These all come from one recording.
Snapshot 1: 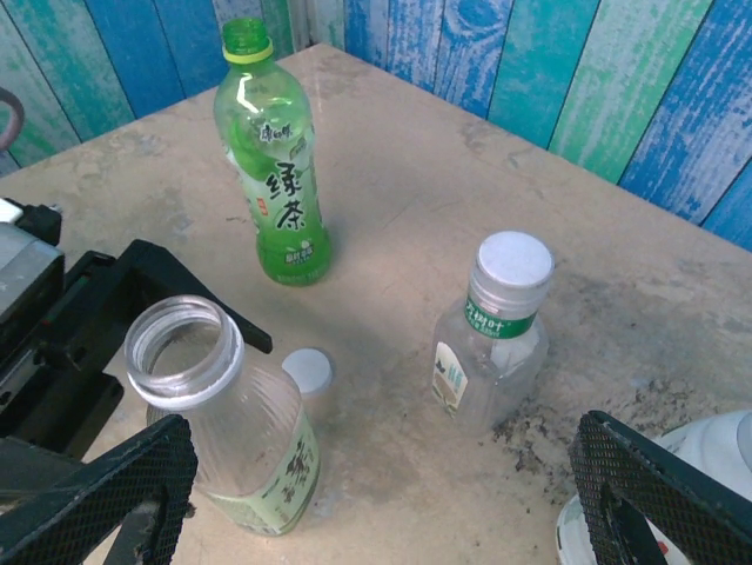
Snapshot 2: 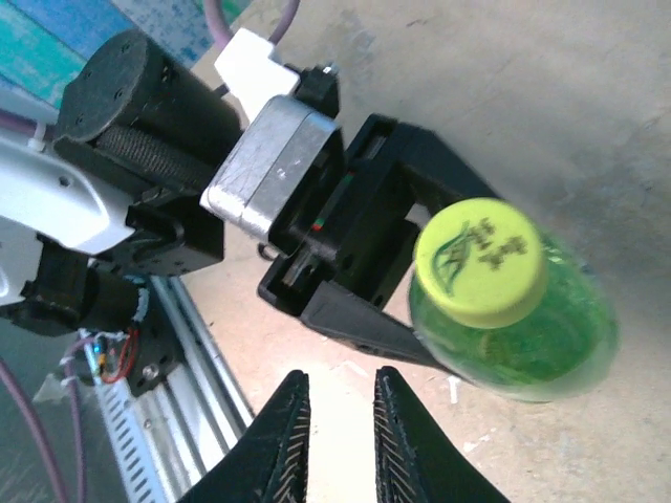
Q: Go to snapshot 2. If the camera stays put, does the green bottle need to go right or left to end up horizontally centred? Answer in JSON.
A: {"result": "left"}
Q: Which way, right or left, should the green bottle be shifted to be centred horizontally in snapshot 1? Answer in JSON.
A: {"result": "right"}
